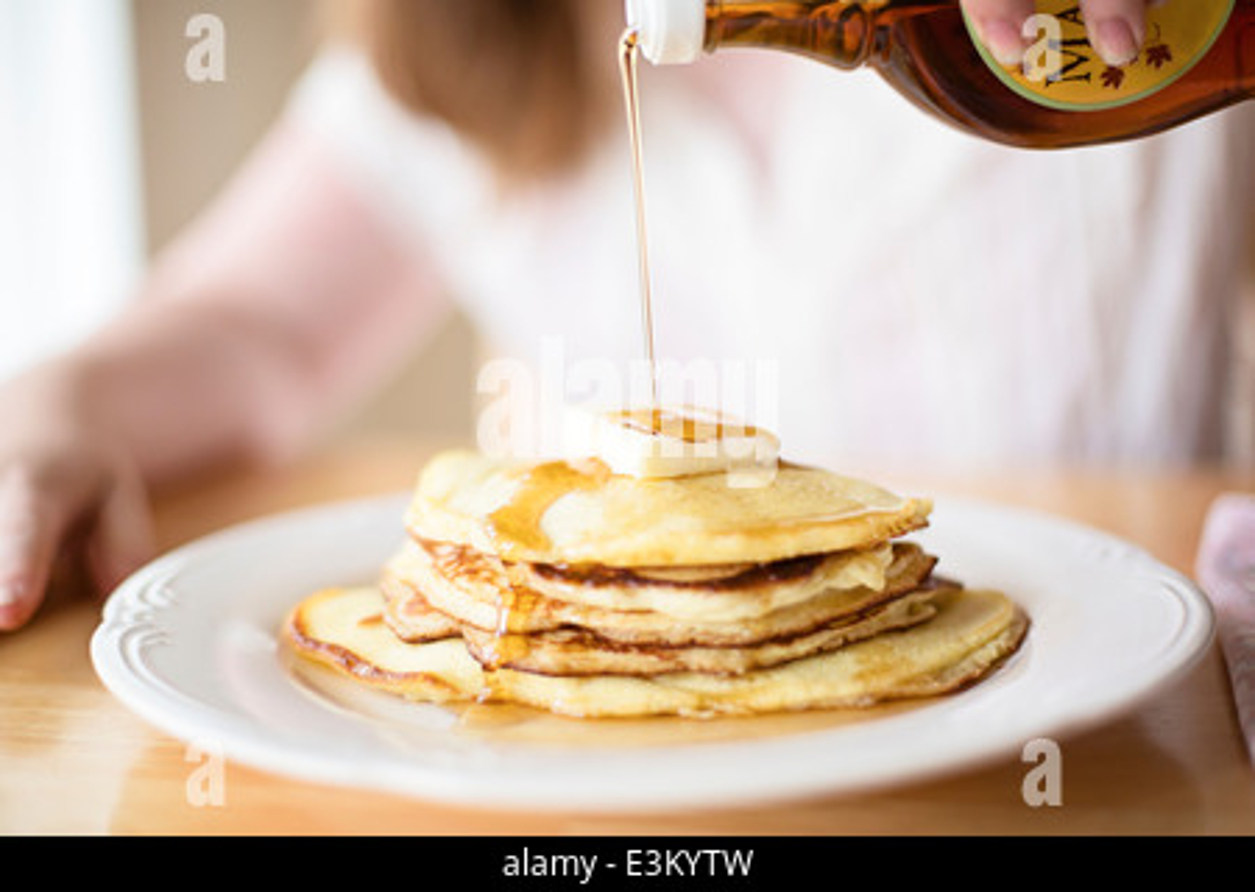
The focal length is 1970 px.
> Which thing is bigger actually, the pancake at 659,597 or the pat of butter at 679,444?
pancake
